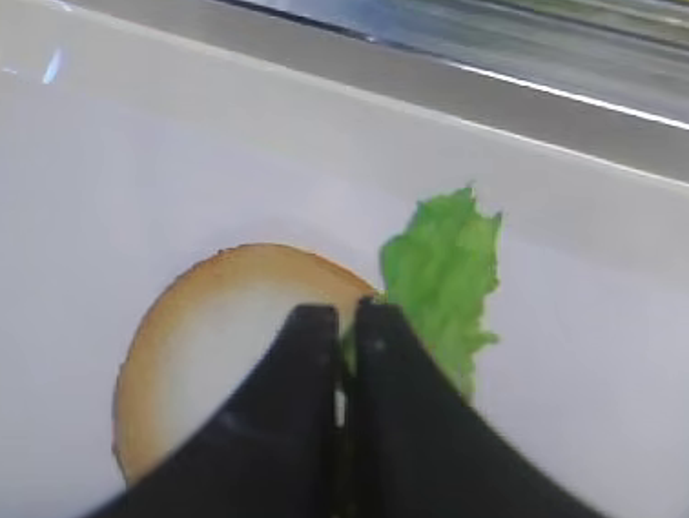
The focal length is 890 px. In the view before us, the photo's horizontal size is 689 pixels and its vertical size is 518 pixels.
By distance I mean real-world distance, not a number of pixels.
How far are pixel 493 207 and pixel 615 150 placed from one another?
4.2cm

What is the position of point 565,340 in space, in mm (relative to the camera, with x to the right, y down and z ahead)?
(67, 24, 273)

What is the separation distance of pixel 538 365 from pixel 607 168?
0.067 meters

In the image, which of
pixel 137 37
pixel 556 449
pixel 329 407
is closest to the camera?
pixel 329 407

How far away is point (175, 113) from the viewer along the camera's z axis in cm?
32.4

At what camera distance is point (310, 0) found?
324mm

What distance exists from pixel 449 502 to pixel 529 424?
0.206 metres

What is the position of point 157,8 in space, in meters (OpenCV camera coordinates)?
(-0.069, -0.093, 0.323)

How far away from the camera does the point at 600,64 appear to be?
27.2cm

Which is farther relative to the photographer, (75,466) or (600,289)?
(75,466)

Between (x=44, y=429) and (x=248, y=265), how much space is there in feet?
0.301

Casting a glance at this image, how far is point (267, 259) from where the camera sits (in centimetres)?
28.2

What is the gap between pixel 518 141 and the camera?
0.291 meters

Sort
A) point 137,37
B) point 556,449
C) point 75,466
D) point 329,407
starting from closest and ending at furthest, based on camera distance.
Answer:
point 329,407, point 556,449, point 75,466, point 137,37

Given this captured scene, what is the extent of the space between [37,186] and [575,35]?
0.199 meters

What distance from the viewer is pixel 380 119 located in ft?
1.000

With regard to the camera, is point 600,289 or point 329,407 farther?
point 600,289

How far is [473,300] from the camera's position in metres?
0.157

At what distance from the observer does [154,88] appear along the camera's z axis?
329 mm

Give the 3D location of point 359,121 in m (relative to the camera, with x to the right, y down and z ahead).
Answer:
(0.005, -0.048, 0.306)

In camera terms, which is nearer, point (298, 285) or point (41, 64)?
point (298, 285)

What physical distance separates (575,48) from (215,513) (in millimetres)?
230

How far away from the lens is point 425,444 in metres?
0.082
